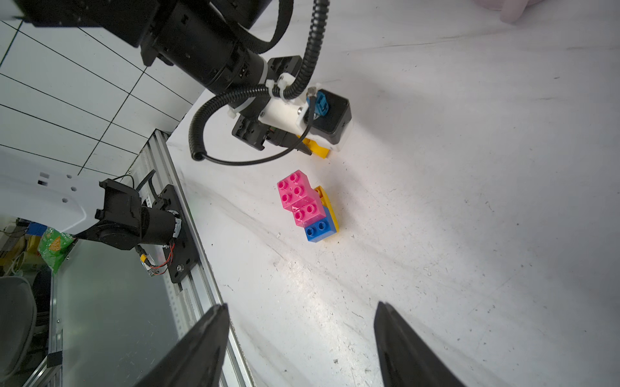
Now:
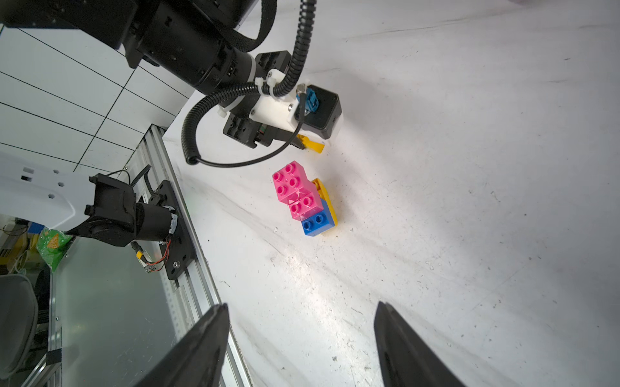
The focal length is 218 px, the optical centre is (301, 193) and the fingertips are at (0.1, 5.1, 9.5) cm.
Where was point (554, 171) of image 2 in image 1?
[545, 183]
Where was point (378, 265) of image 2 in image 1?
[378, 271]
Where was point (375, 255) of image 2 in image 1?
[375, 261]
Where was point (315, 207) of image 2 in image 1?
[317, 215]
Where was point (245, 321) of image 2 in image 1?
[248, 324]
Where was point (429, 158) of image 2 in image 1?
[428, 168]
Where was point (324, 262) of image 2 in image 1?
[326, 267]
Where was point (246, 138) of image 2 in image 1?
[254, 140]
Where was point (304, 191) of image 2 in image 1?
[307, 199]
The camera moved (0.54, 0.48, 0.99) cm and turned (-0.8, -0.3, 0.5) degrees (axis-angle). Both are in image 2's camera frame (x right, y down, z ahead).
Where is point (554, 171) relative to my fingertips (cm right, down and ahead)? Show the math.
In image 1: (545, 183)
Lens distortion: small
Corrected for the turn = (545, 183) rotated by (0.8, 0.3, -0.5) degrees = (548, 178)
Disparity in y = 178 - 171 = 7 px, too small to triangulate
Depth ≈ 18.6 cm
Right of the camera ≈ 21.8 cm
Down from the camera ≈ -1.8 cm
Offset = (right, down, depth) - fingertips = (21.8, -1.8, 18.6) - (0.1, 5.1, 9.5) = (21.7, -6.9, 9.1) cm
Would closing now pinch that exact spot? no
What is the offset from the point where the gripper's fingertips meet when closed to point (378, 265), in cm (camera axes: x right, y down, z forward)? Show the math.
In image 1: (378, 271)
Lens distortion: small
Corrected for the turn = (378, 271) rotated by (0.8, 0.3, -0.5) degrees = (380, 267)
Disparity in x = 380 - 378 = 2 px, too small to triangulate
Depth ≈ 23.8 cm
Right of the camera ≈ 8.5 cm
Down from the camera ≈ 7.4 cm
Offset = (right, down, depth) - fingertips = (8.5, 7.4, 23.8) - (0.1, 5.1, 9.5) = (8.4, 2.3, 14.3) cm
Would closing now pinch that exact spot? no
